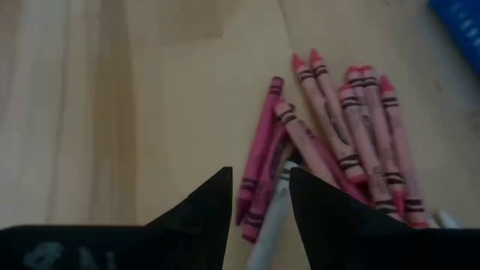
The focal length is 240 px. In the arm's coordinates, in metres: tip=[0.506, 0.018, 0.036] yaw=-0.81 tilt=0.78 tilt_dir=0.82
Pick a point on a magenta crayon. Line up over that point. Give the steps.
Magenta crayon: pixel (256, 214)
Going straight down, the gripper lands at: (263, 191)
Gap right in the image ≈ -0.005 m
Gap up in the image ≈ -0.012 m
Image right, in the arm's axes = (cos(yaw), sin(yaw)) = (cos(-0.81), sin(-0.81)) = (0.689, -0.724)
Image up, in the arm's axes = (-sin(yaw), cos(yaw)) = (0.724, 0.689)
Move = gap right × image right + gap up × image up = -0.005 × (0.689, -0.724) + (-0.012) × (0.724, 0.689) = (-0.012, -0.005) m
Target = tip + move = (0.506, 0.018) + (-0.012, -0.005) = (0.494, 0.013) m
Length of the move = √((-0.012)² + (-0.005)²) = 0.013 m
Lined up before moving (within 0.02 m)? 0.013 < 0.02, so yes
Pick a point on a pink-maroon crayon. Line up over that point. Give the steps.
Pink-maroon crayon: pixel (264, 132)
Going straight down, the gripper lands at: (263, 191)
Gap right in the image ≈ 0.001 m
Gap up in the image ≈ 0.033 m
Image right, in the arm's axes = (cos(yaw), sin(yaw)) = (cos(-0.81), sin(-0.81)) = (0.689, -0.724)
Image up, in the arm's axes = (-sin(yaw), cos(yaw)) = (0.724, 0.689)
Move = gap right × image right + gap up × image up = 0.001 × (0.689, -0.724) + 0.033 × (0.724, 0.689) = (0.025, 0.022) m
Target = tip + move = (0.506, 0.018) + (0.025, 0.022) = (0.531, 0.040) m
Length of the move = √(0.025² + 0.022²) = 0.033 m
Lined up before moving (within 0.02 m)? 0.033 ≥ 0.02, so no
